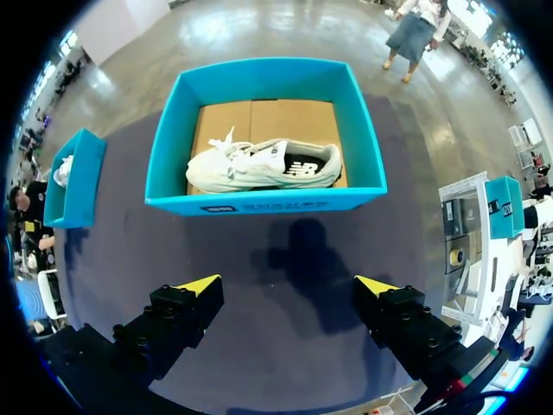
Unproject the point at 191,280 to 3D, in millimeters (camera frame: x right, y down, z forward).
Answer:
(-211, 147, 335)

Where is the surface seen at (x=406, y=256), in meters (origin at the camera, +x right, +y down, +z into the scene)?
(0.288, 0.107, 0.369)

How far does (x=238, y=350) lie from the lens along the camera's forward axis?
12.46 inches

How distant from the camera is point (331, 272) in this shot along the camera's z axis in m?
0.355

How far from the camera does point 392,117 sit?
0.423 metres

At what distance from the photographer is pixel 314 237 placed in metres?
0.364

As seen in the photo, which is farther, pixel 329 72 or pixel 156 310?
pixel 329 72

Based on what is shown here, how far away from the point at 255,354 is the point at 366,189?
410 mm

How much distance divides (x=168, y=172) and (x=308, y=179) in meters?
0.256

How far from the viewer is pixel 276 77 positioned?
12.74 inches

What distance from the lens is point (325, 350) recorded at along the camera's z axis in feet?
1.074

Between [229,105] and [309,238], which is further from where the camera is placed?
[229,105]

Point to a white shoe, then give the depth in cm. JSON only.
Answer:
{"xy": [263, 163], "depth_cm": 25.7}

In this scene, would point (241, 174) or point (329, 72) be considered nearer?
point (241, 174)

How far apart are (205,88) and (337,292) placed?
21.78 inches

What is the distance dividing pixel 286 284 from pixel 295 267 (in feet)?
0.134

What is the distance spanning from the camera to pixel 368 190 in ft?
0.779

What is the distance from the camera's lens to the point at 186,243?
34.6cm
